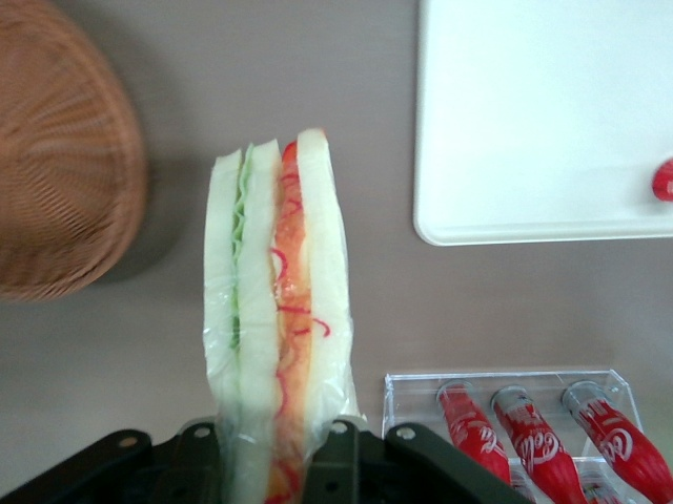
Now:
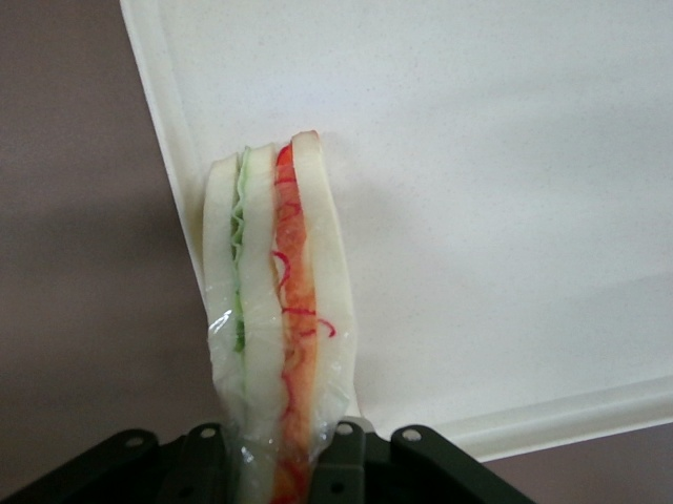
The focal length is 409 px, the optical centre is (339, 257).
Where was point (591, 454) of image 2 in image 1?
[570, 256]
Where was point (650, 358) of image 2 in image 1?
[609, 210]
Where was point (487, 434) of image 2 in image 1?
[524, 235]
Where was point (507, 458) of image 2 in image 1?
[530, 251]
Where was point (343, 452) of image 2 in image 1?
on the gripper
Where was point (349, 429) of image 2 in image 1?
on the gripper
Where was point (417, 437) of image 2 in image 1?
on the gripper
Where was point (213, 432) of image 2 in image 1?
on the gripper
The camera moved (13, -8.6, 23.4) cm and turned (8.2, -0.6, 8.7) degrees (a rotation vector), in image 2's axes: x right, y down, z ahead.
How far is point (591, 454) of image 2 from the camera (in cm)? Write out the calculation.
In image 1: (570, 256)
Lens distortion: small
Without the rotation = (570, 256) rotated by (-8.2, 0.6, -8.7) degrees = (578, 279)
Shift in y = 279 - 454 = -175 px
Pixels from centre = 279 - 257 = 22 px
Depth = (focal length * move down - pixels from centre * move ahead) / shift = (409 * (-8.6) - 22 * 23.4) / (-175) = (-3517.4 - 514.8) / (-175) = -4032.2 / (-175) = 23.0 cm
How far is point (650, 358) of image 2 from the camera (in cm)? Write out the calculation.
In image 1: (609, 210)
Lens distortion: small
Without the rotation = (609, 210) rotated by (-8.2, 0.6, -8.7) degrees = (606, 228)
Shift in y = 228 - 358 = -130 px
Pixels from centre = 228 - 257 = -29 px
Depth = (focal length * move down - pixels from centre * move ahead) / shift = (409 * (-8.6) - (-29) * 23.4) / (-130) = (-3517.4 - (-678.6)) / (-130) = -2838.8 / (-130) = 21.8 cm
